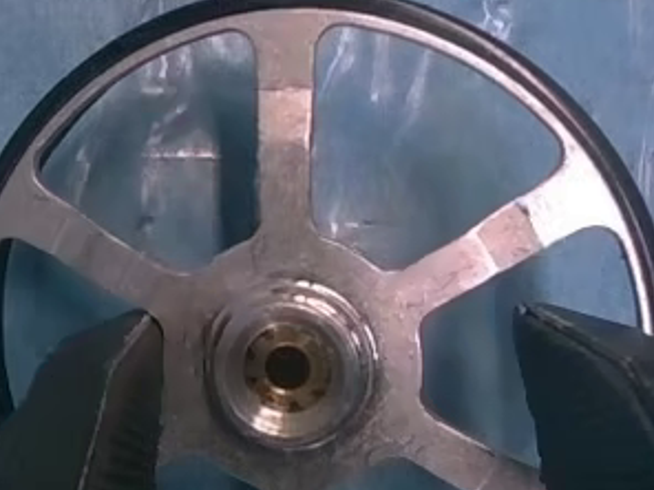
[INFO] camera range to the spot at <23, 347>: 5 in
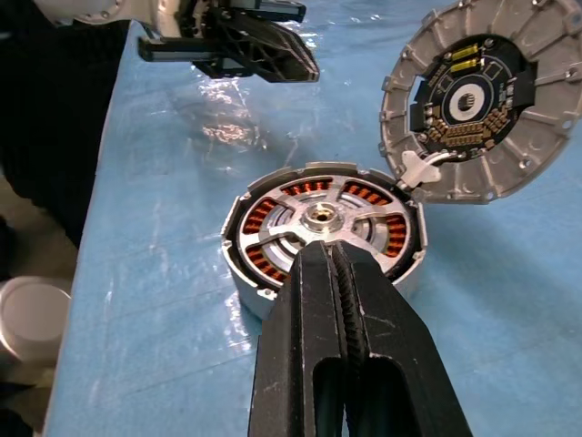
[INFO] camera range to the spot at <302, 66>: 8 in
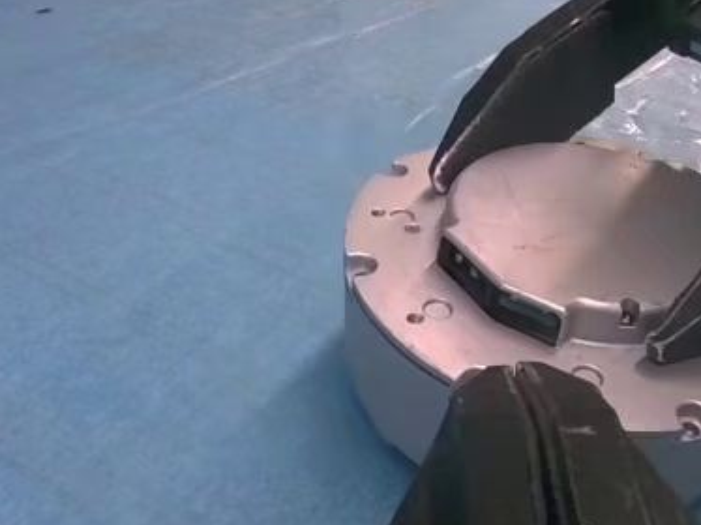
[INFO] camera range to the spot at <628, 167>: 6 in
